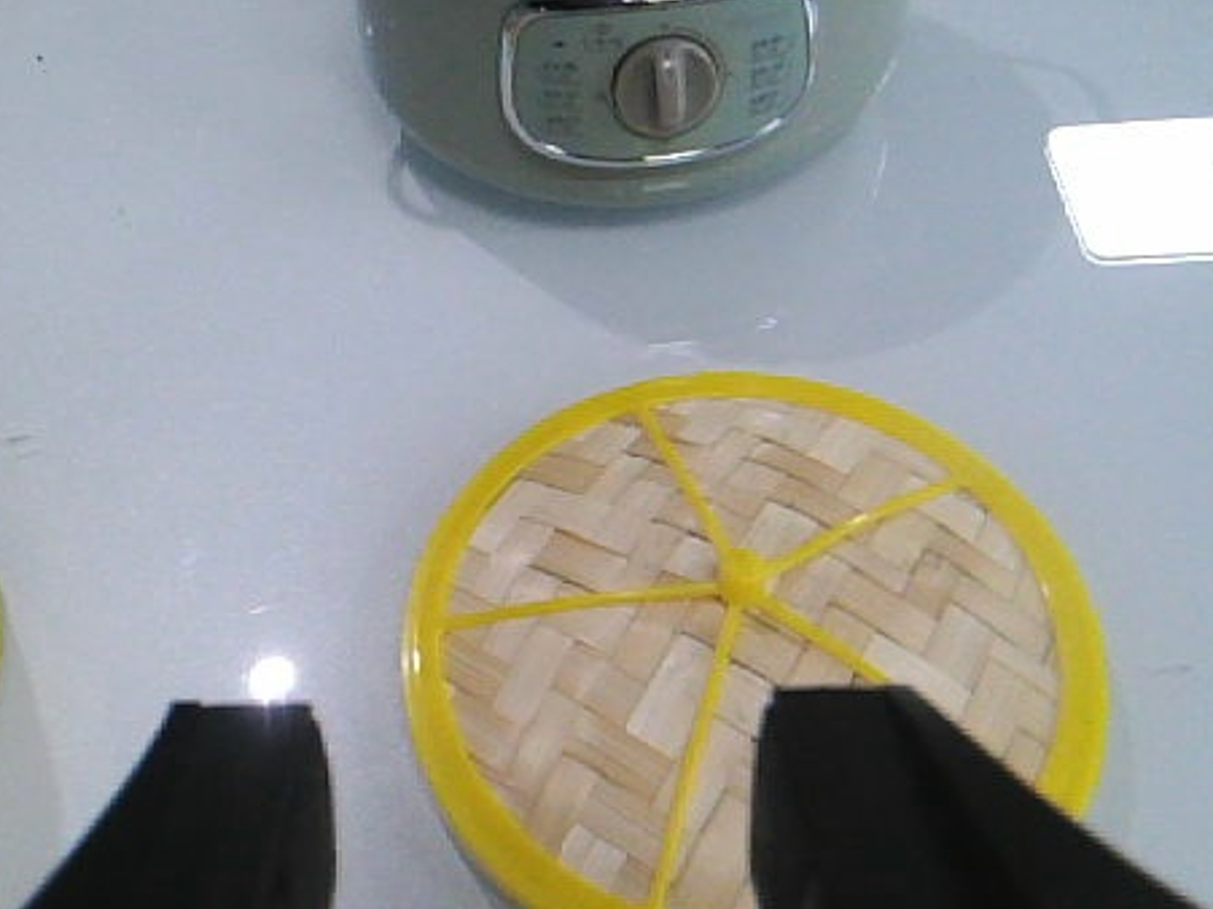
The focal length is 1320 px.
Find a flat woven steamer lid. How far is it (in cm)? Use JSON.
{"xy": [759, 665], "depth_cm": 39.9}
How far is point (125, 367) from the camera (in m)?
0.551
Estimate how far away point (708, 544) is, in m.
0.428
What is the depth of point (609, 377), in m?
0.528
